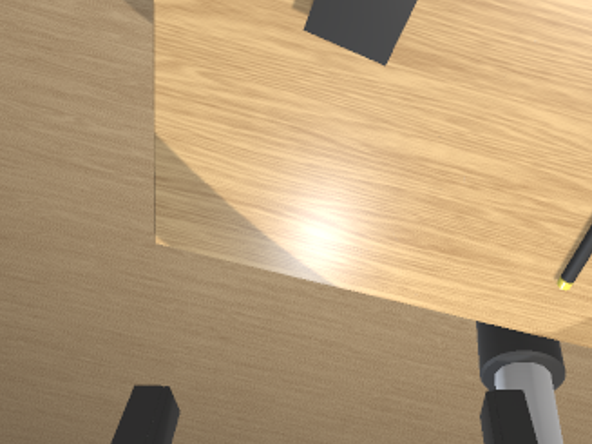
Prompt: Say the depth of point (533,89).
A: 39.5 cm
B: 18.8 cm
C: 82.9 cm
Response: A

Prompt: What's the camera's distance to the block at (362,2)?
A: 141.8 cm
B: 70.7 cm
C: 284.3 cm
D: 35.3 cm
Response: D

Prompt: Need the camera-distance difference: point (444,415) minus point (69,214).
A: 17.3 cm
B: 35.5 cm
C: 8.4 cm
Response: B

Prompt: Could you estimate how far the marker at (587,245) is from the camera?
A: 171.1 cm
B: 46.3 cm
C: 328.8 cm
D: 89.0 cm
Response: B

